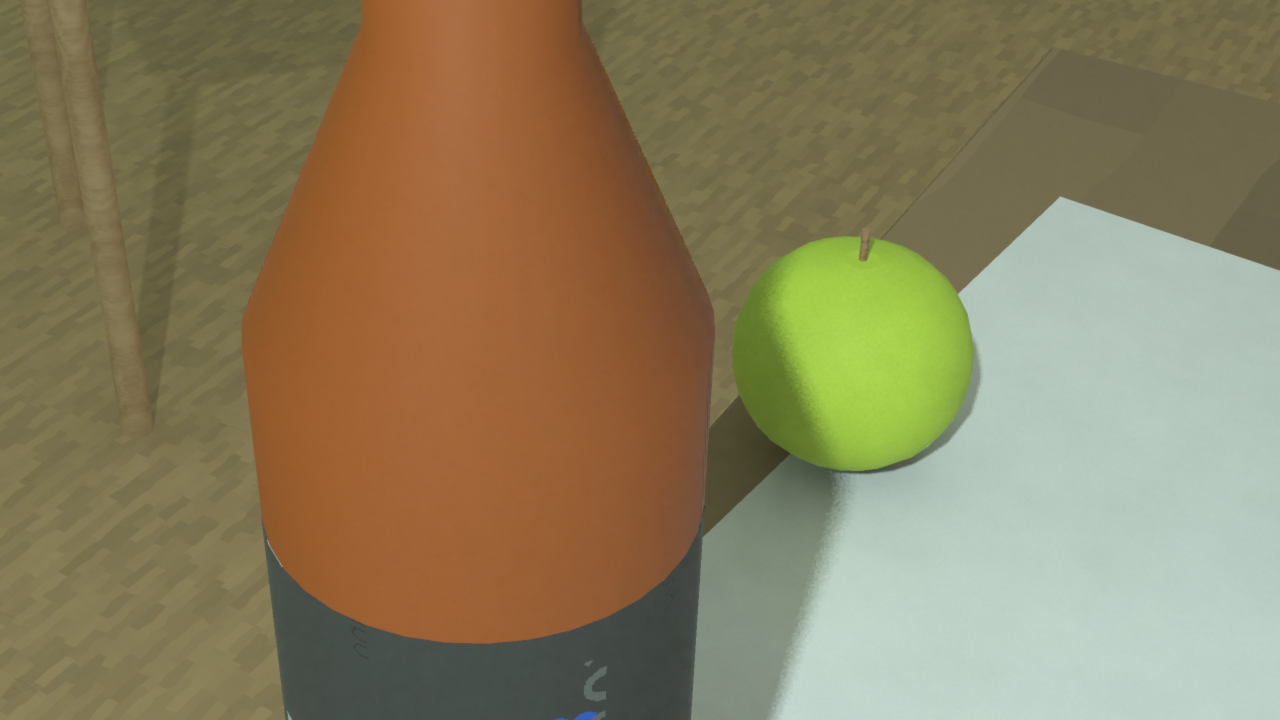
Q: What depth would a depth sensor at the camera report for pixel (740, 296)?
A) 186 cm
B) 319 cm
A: A
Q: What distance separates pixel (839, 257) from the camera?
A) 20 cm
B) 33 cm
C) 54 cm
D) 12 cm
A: C
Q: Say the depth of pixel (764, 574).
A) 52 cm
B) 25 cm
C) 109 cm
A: A
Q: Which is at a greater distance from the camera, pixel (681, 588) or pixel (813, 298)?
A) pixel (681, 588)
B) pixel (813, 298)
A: B
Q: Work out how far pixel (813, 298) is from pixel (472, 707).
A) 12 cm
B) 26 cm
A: B
